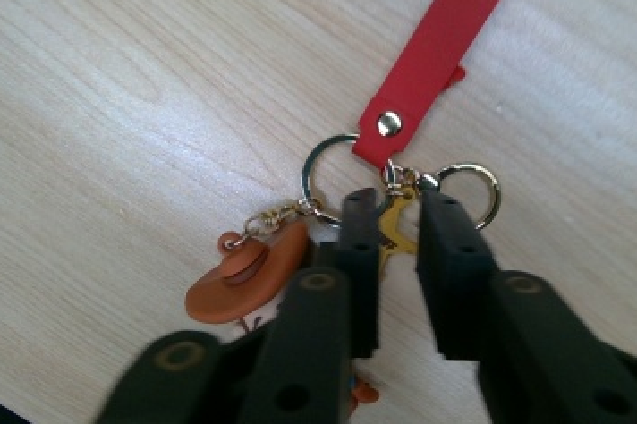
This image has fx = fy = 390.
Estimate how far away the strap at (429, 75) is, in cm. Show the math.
Actual span ≈ 1.7 cm
Opposite edges: (399, 56), (448, 87)
Apparent span = √((448 - 399)² + (87 - 56)²) = 58 px
Distance = focal length · actual span / apparent span = 390 · 1.7 / 58 = 11.4 cm
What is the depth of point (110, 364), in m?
0.143
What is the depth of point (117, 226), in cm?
13.4
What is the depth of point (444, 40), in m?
0.116
